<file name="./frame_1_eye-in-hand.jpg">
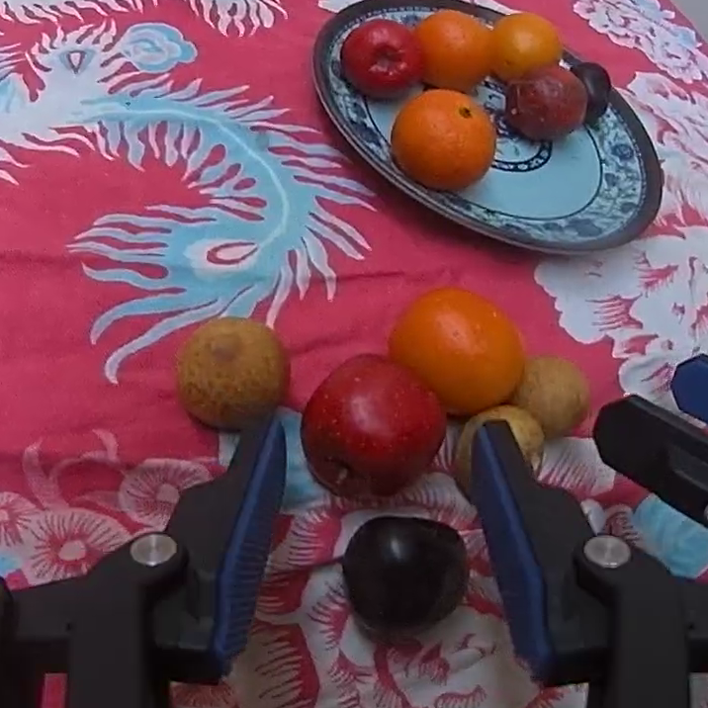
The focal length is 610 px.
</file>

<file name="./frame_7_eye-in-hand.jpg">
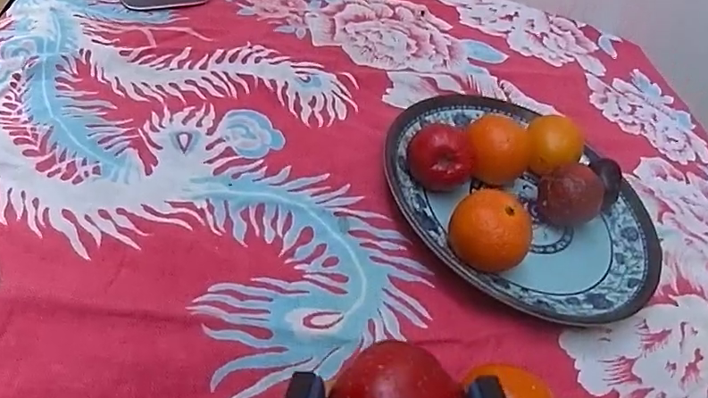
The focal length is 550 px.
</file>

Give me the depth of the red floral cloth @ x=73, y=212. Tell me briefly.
In this image, the depth of the red floral cloth @ x=73, y=212 is roughly 187 millimetres.
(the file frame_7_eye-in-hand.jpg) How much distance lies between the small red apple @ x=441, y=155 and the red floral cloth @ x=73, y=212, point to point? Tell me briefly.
Between the small red apple @ x=441, y=155 and the red floral cloth @ x=73, y=212, the distance is 153 millimetres.
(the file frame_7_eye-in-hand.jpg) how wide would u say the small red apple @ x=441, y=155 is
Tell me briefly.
To fit around the small red apple @ x=441, y=155, the fingers should spread 29 millimetres.
